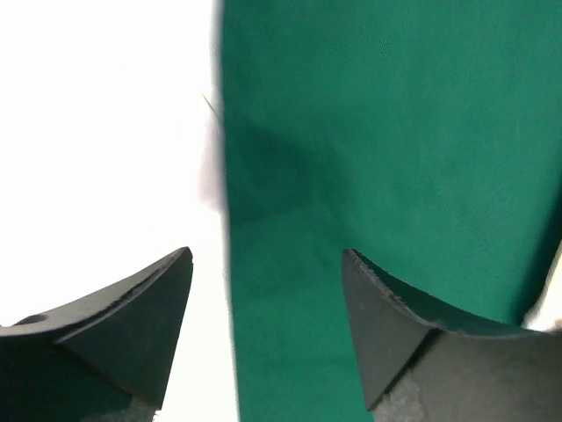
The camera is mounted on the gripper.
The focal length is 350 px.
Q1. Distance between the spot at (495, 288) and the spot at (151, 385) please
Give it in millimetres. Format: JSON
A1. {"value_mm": 237}

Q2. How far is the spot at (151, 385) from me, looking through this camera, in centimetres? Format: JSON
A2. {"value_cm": 10.2}

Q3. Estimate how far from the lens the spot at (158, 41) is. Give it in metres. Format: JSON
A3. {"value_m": 0.139}

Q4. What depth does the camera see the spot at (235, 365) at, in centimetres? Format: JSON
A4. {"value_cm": 22.0}

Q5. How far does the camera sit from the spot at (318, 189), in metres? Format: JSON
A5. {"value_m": 0.181}

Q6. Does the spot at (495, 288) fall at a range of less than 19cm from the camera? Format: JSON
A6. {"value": false}

